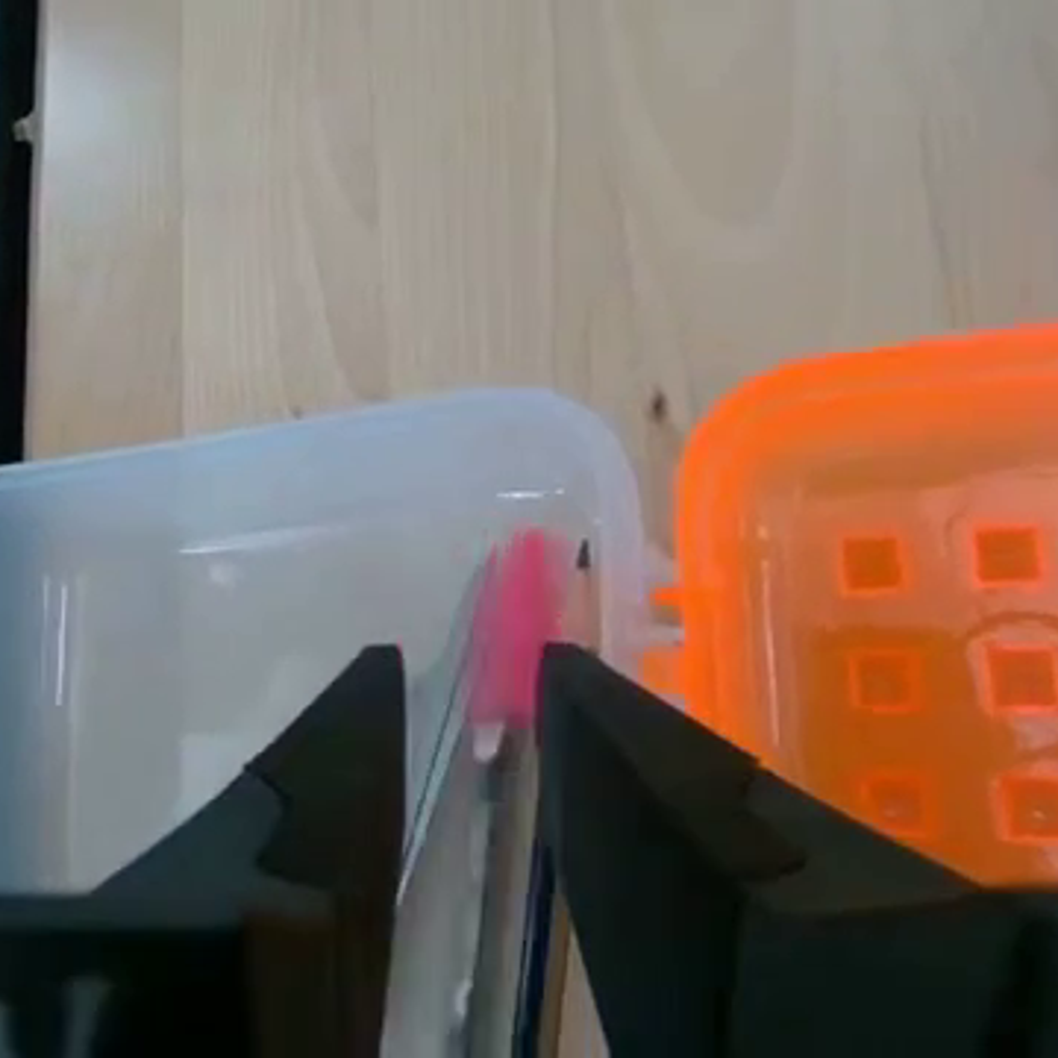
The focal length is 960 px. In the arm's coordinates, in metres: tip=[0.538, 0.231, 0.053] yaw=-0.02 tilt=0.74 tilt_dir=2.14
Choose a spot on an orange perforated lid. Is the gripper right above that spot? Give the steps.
Orange perforated lid: at (1006, 598)
Going straight down, the gripper lands at: (606, 712)
Gap right in the picture ≈ 0.056 m
Gap up in the picture ≈ 0.014 m
Picture right, in the arm's axes = (cos(yaw), sin(yaw)) = (cos(-0.02), sin(-0.02)) = (1.000, -0.020)
Picture up, in the arm's axes = (-sin(yaw), cos(yaw)) = (0.020, 1.000)
Move = gap right * picture right + gap up * picture up = 0.056 * (1.000, -0.020) + 0.014 * (0.020, 1.000) = (0.056, 0.013) m
Goal = tip + move = (0.538, 0.231) + (0.056, 0.013) = (0.594, 0.244) m
Distance to move = sqrt(0.056^2 + 0.013^2) = 0.057 m
Lined up (within 0.02 m)? 0.057 >= 0.02, so no
